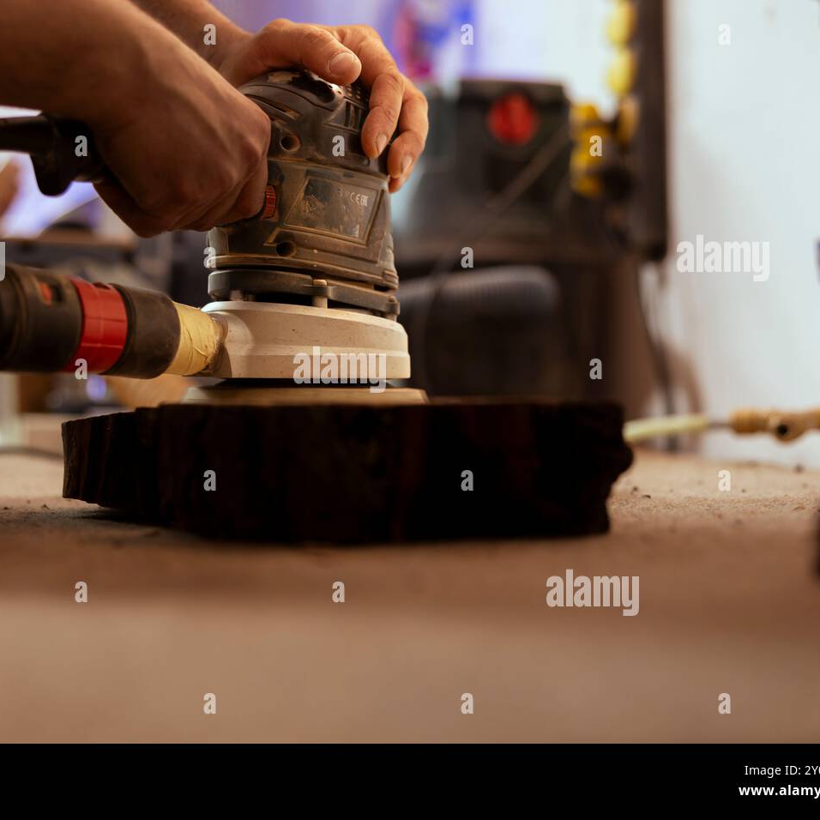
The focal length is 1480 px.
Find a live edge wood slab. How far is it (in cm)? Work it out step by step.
Location: (357, 470)
Endpoints: (67, 470), (629, 466)
Apparent size = √((629 - 67)² + (470 - 466)²) = 562 px
Actual size ≈ 31.3 cm
Depth = focal length · actual size / apparent size = 1480 · 31.3 / 562 = 82.4 cm
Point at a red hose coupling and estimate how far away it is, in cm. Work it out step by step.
Location: (100, 326)
Endpoints: (99, 371), (100, 284)
Apparent size = √((100 - 99)² + (371 - 284)²) = 87 px
Actual size ≈ 5.1 cm
Depth = focal length · actual size / apparent size = 1480 · 5.1 / 87 = 86.8 cm
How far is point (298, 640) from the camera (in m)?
0.667
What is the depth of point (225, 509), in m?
0.823
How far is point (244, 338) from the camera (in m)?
0.991
